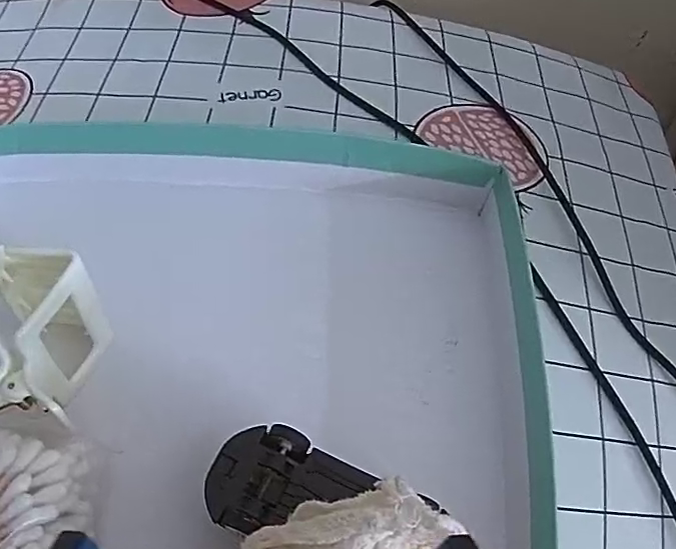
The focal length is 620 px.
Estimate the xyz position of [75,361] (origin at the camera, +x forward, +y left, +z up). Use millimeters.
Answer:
(191, 88, -28)

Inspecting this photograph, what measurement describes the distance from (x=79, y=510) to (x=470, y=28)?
0.334 meters

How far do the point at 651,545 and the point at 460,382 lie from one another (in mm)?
102

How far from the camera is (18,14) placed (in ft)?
1.048

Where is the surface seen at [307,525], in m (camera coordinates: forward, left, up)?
(0.132, 0.006, -0.057)

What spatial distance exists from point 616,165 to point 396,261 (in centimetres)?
15.4

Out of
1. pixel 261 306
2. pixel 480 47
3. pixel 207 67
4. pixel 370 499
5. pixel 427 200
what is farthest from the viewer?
pixel 480 47

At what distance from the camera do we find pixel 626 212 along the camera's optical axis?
0.291 meters

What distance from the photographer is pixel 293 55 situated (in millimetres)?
317

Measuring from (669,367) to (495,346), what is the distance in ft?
0.282

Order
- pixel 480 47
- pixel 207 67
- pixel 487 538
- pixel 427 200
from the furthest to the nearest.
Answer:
pixel 480 47, pixel 207 67, pixel 427 200, pixel 487 538

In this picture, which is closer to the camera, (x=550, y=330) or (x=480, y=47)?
(x=550, y=330)

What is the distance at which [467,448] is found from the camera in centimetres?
20.9

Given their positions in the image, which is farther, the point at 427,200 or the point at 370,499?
the point at 427,200

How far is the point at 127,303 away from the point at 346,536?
0.132 m

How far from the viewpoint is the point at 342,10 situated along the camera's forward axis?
0.342 meters

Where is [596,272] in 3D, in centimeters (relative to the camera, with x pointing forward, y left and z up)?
(26.6, -11.8, 0.4)

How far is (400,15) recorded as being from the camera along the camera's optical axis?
13.76 inches

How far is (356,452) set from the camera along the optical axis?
0.203 metres

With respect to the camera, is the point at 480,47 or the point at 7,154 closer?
the point at 7,154

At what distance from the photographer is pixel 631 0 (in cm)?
38.8

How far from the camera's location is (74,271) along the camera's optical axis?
0.551 ft

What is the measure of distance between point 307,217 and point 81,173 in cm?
9.9
